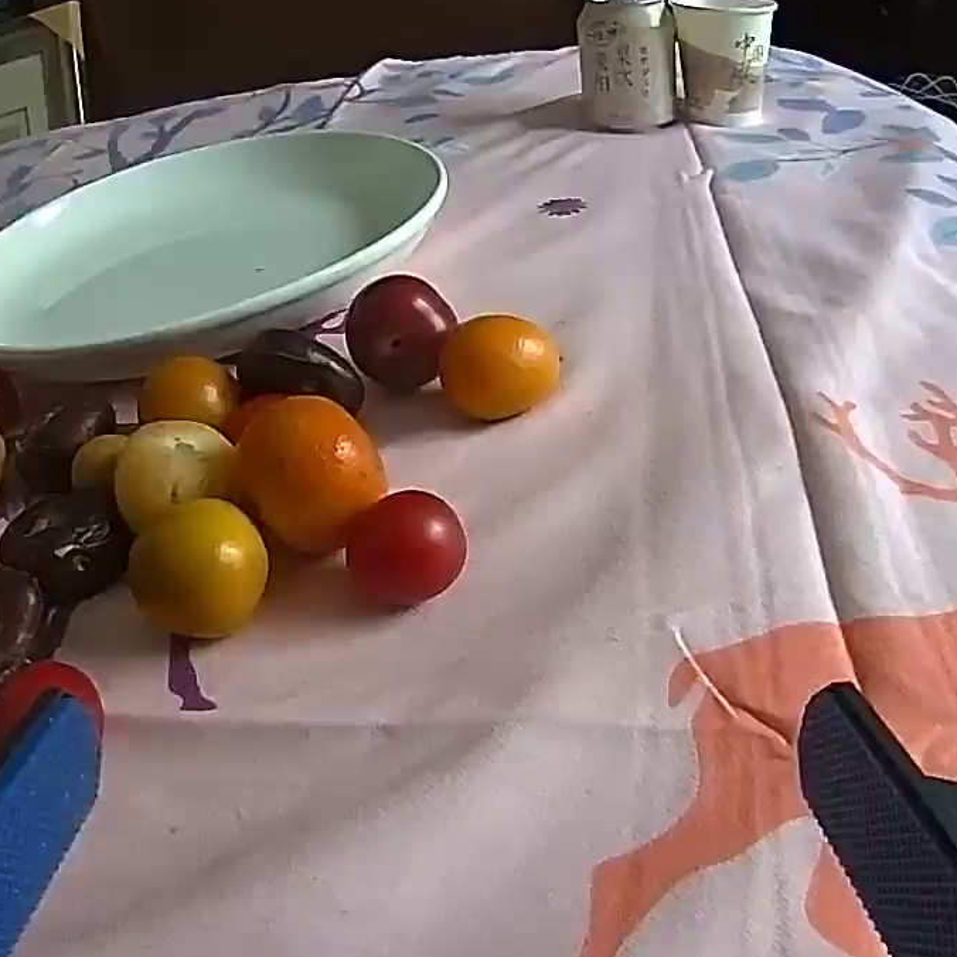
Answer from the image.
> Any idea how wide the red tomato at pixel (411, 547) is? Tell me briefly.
The red tomato at pixel (411, 547): about 3.2 cm.
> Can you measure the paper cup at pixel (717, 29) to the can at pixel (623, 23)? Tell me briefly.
Around 6.1 cm, point to point.
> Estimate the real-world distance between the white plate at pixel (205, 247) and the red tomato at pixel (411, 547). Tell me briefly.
It's about 27.9 cm.
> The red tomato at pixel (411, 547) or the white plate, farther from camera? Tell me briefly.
It would be the white plate.
